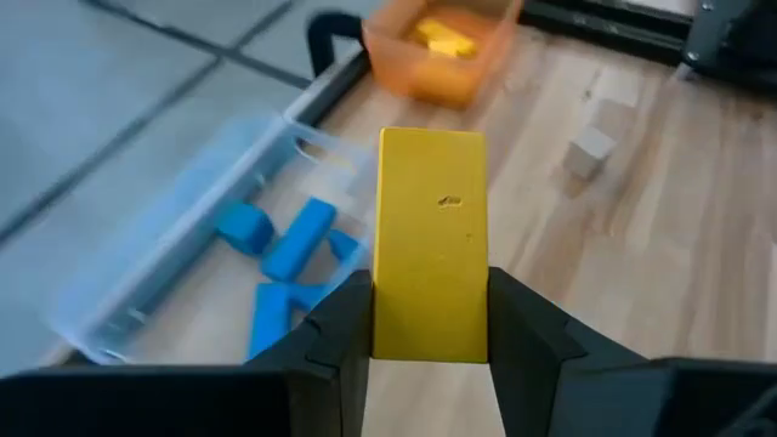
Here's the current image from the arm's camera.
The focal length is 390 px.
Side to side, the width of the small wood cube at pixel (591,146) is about 1.3 inches.
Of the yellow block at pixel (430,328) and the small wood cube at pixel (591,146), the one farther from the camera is the small wood cube.
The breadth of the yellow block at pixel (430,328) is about 1.0 inches.
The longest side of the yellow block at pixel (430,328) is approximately 2.2 inches.
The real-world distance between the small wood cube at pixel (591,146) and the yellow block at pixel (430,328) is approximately 12.5 inches.
